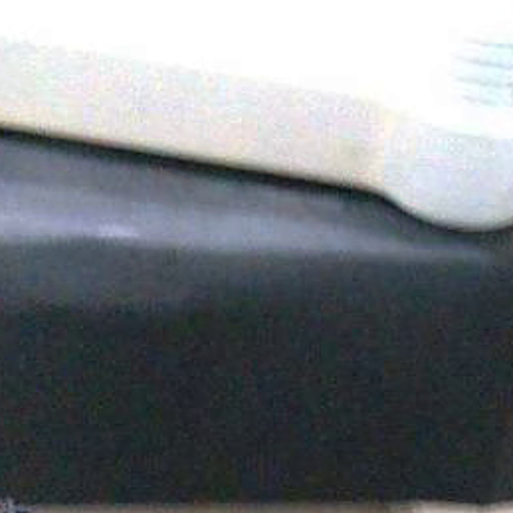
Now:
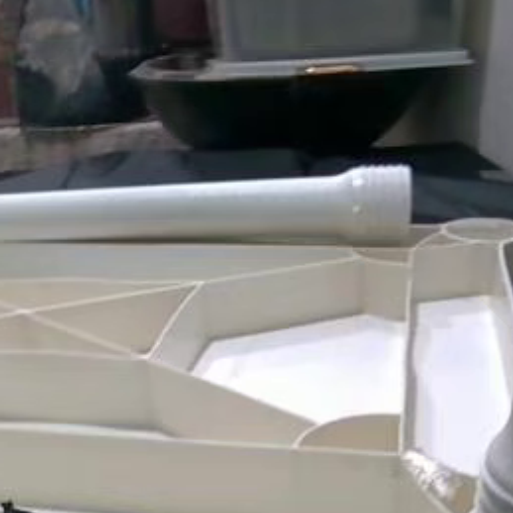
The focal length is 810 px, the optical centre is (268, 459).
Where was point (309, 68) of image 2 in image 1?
out of view
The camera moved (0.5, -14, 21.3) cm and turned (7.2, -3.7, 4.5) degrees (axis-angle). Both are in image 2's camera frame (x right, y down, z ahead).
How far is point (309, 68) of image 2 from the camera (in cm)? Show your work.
Same point in image 1: out of view, so can't triangulate
Depth by eye ≈ 83.0 cm
